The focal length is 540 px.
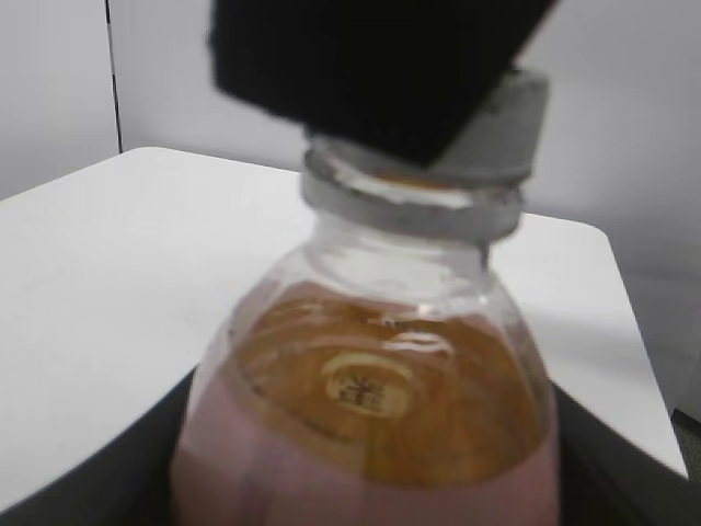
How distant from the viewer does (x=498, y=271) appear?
1.500ft

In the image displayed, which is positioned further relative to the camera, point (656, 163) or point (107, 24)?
point (107, 24)

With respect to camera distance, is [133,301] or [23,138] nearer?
[133,301]

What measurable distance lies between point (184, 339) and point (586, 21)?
45.6cm

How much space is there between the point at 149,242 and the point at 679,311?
0.539m

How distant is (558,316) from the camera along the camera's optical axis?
1.319 ft

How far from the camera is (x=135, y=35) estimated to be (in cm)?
64.2

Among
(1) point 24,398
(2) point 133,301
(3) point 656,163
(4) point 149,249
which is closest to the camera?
(1) point 24,398

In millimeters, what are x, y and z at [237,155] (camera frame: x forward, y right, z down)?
(670, -141, -112)

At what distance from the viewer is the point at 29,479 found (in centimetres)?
24.4

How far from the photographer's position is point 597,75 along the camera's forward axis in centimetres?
52.5

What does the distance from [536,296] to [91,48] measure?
1.842 ft

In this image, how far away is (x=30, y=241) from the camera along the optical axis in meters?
0.438

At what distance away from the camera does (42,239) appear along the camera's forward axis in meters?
0.443

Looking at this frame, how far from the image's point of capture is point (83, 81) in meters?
0.636

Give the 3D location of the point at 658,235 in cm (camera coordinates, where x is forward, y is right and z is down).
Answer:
(55.7, 31.6, -1.0)

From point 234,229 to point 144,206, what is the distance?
0.325 feet

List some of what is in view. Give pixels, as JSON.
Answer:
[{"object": "cap", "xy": [505, 130]}]
